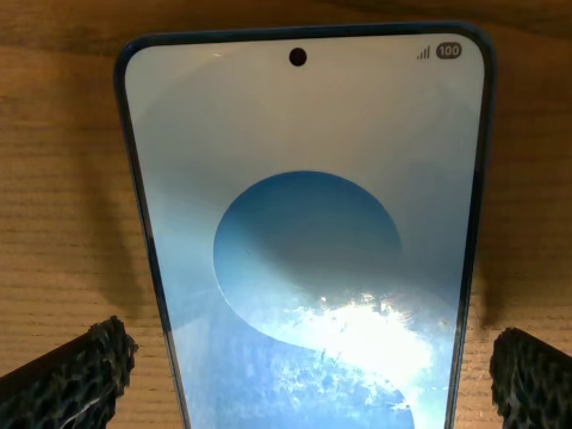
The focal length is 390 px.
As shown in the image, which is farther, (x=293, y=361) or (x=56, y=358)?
(x=293, y=361)

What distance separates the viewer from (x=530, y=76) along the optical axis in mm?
78

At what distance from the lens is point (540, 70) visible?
7.7 centimetres

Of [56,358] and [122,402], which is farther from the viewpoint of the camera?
[122,402]

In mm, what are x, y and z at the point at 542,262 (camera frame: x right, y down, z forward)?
(64, 12, 92)

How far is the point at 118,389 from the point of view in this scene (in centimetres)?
10.4

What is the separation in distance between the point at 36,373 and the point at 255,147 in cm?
5.9

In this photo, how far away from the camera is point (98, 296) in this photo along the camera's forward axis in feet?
0.352

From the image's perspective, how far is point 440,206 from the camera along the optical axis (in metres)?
0.083

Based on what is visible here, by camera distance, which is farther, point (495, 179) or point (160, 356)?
point (160, 356)

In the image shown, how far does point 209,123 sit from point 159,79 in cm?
1.3

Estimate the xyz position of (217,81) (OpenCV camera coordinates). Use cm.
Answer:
(-1.3, -2.6, 7.8)

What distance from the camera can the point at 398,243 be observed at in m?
0.086

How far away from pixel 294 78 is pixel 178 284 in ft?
0.180

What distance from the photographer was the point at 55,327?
112 mm

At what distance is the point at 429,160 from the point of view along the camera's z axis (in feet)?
0.260

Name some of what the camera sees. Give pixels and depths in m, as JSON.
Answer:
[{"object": "phone", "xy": [305, 215], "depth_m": 0.086}]

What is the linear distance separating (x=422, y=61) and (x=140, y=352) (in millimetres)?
104
